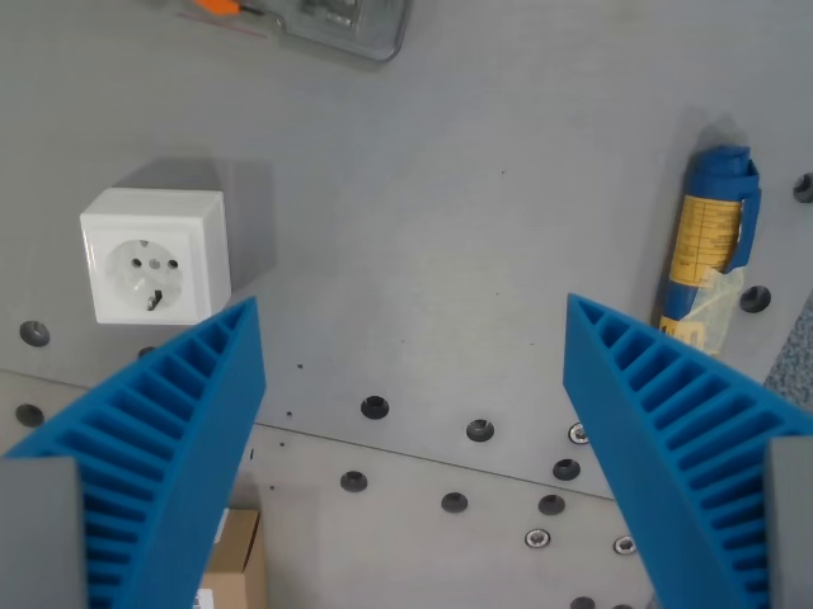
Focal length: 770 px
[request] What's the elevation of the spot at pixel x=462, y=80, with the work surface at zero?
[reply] 0.0 centimetres
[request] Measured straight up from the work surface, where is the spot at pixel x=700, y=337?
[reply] 2.8 centimetres
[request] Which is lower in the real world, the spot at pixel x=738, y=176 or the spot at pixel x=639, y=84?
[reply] the spot at pixel x=639, y=84
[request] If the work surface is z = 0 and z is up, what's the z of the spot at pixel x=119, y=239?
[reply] 4.7 centimetres
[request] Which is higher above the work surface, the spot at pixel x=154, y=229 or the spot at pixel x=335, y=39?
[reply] the spot at pixel x=154, y=229
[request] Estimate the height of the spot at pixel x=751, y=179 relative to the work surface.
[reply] 2.2 centimetres
